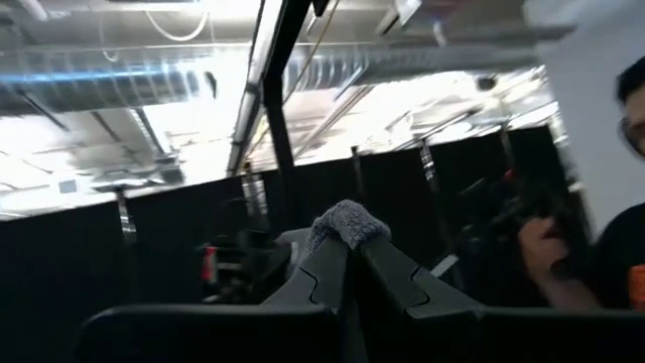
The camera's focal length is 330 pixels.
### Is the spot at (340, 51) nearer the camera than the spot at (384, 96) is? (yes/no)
Yes

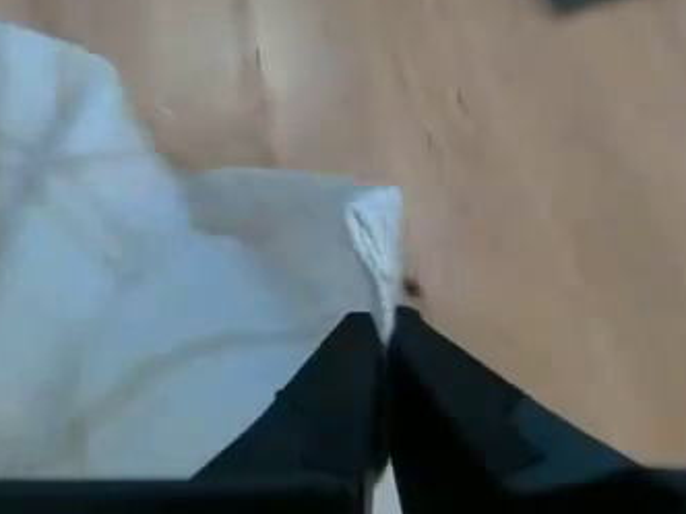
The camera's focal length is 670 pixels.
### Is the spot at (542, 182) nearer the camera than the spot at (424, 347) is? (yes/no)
No

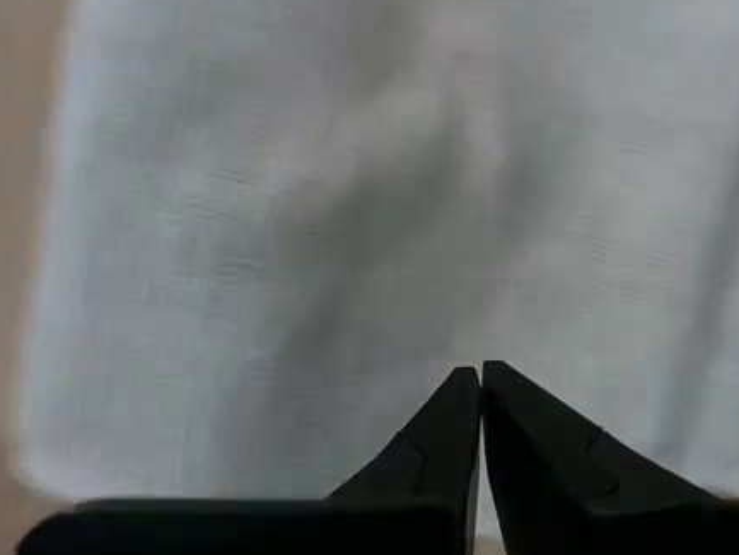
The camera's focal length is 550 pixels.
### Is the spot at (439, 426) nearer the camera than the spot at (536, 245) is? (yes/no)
Yes

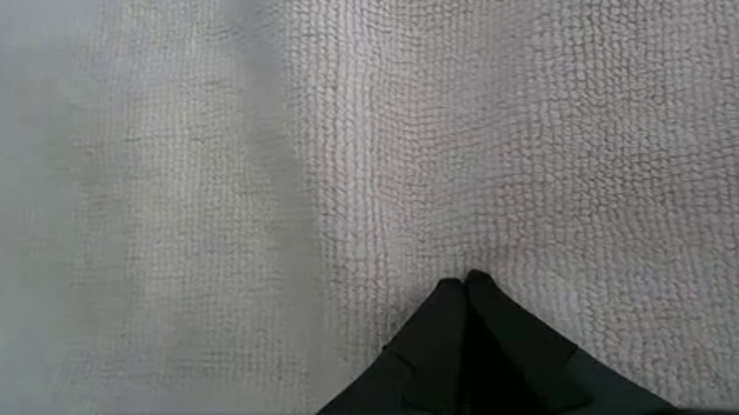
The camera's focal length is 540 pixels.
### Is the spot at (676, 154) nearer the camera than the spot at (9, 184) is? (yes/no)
Yes

